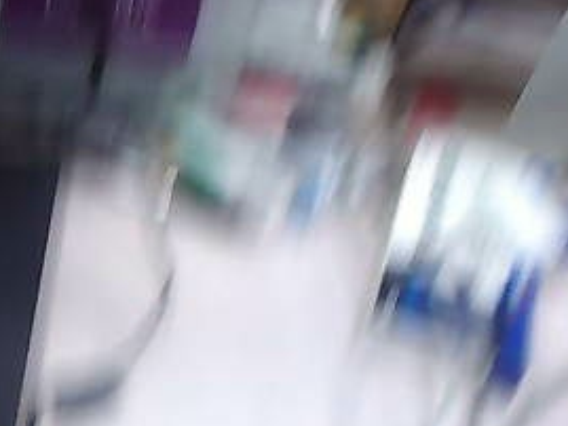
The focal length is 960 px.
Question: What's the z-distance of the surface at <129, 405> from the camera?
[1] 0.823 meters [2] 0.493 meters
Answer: [2]

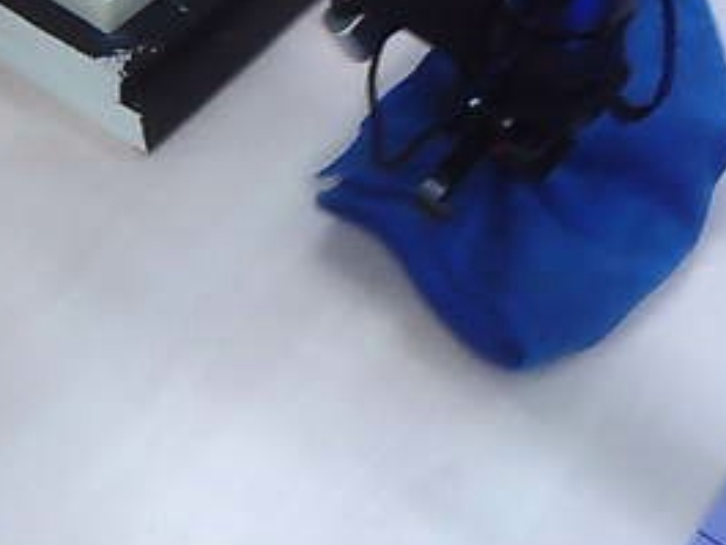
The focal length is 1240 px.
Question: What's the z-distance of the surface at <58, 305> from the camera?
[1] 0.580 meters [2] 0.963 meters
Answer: [1]

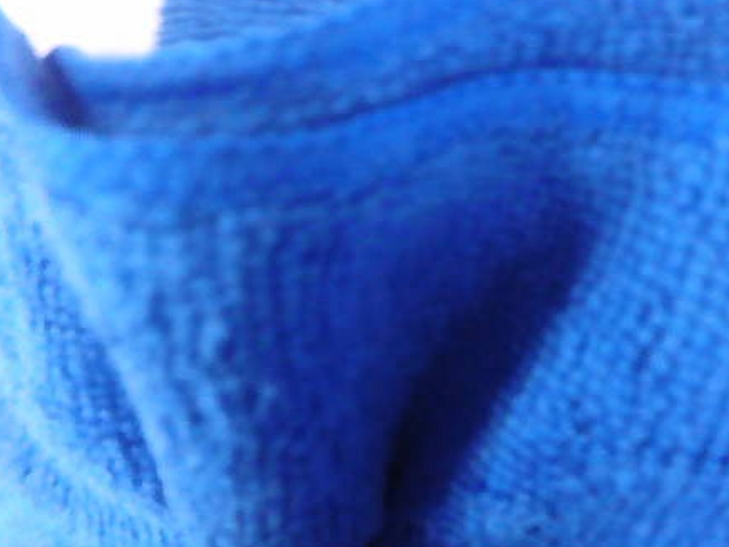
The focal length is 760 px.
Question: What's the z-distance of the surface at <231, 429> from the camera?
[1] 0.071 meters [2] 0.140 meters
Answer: [1]

